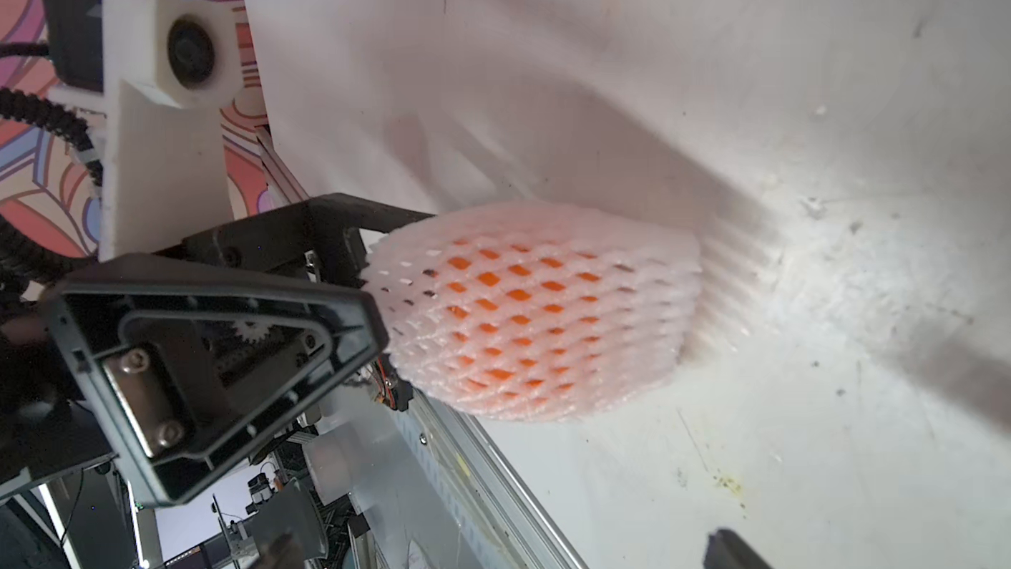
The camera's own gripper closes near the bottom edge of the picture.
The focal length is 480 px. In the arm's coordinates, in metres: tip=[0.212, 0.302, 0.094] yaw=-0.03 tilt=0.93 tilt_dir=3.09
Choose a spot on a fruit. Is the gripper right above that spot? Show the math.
Fruit: at (536, 310)
Going straight down, the gripper lands at: (744, 392)
Offset right in the picture ≈ -0.039 m
Offset up in the picture ≈ 0.023 m
Picture right, in the arm's axes = (cos(yaw), sin(yaw)) = (cos(-0.03), sin(-0.03)) = (1.000, -0.030)
Picture up, in the arm's axes = (-sin(yaw), cos(yaw)) = (0.030, 1.000)
Move = offset right * picture right + offset up * picture up = -0.039 * (1.000, -0.030) + 0.023 * (0.030, 1.000) = (-0.038, 0.024) m
Goal = tip + move = (0.212, 0.302) + (-0.038, 0.024) = (0.174, 0.326) m
Distance to move = sqrt((-0.038)^2 + 0.024^2) = 0.045 m
Lined up (within 0.02 m)? 0.045 >= 0.02, so no
